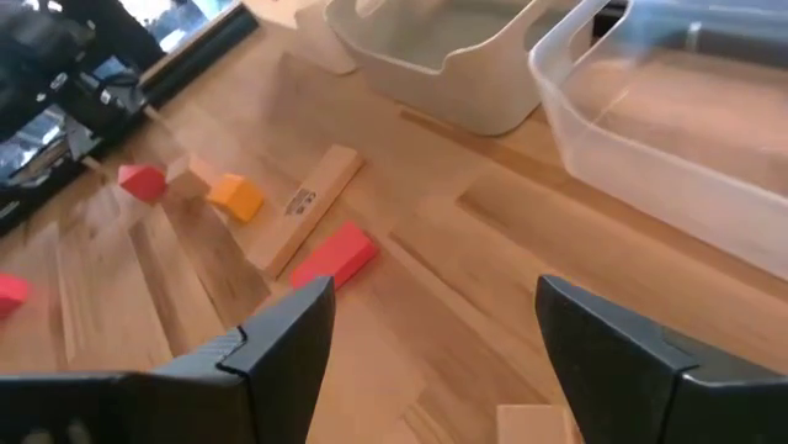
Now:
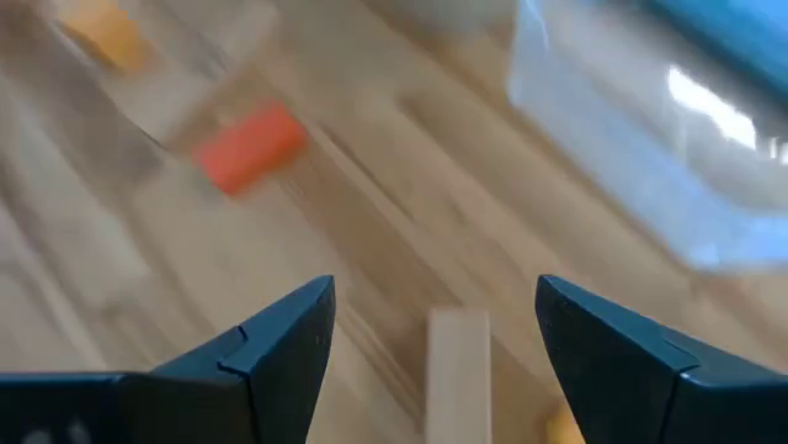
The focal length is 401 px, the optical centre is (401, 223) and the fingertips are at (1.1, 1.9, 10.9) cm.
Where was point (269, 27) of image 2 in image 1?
[349, 166]
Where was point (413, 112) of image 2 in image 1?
[473, 207]
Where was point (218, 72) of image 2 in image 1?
[307, 207]
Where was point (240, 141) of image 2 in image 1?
[323, 260]
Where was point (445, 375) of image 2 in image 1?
out of view
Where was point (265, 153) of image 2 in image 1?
[342, 268]
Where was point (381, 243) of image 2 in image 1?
[451, 338]
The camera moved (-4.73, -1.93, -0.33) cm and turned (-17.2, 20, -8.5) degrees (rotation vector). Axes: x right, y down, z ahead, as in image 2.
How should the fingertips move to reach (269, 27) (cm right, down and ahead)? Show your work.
Match in image 1: (349, 166)
Lens distortion: small
Corrected for the turn = (349, 166) rotated by (17.2, -20, 8.5) degrees = (200, -4)
Shift in x = 200 - 269 = -69 px
Pixels from centre = 200 - 401 = -201 px
Depth = (focal length * move right - pixels from centre * move ahead) / shift = (401 * (-4.73) - (-201) * (-0.33)) / (-69) = (-1896.73 - 66.33) / (-69) = -1963.06 / (-69) = 28.5 cm
Right of the camera ≈ -9.6 cm
Down from the camera ≈ -14.1 cm
Offset = (right, down, depth) - fingertips = (-9.6, -14.1, 28.5) - (1.1, 1.9, 10.9) = (-10.7, -16.0, 17.6) cm
Is that point where the fingertips would close? no
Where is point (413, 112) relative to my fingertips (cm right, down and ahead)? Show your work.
Match in image 1: (473, 207)
Lens distortion: small
Corrected for the turn = (473, 207) rotated by (17.2, -20, 8.5) degrees = (342, 81)
Shift in x = 342 - 413 = -71 px
Pixels from centre = 342 - 401 = -59 px
Depth = (focal length * move right - pixels from centre * move ahead) / shift = (401 * (-4.73) - (-59) * (-0.33)) / (-71) = (-1896.73 - 19.47) / (-71) = -1916.2 / (-71) = 27.0 cm
Right of the camera = (x - centre x) * depth / focal length = (413 - 401) * 27.0 / 401 = 0.8 cm
Down from the camera = (y - centre y) * depth / focal length = (112 - 223) * 27.0 / 401 = -7.5 cm
Offset = (right, down, depth) - fingertips = (0.8, -7.5, 27.0) - (1.1, 1.9, 10.9) = (-0.3, -9.4, 16.1) cm
Is that point where the fingertips would close? no
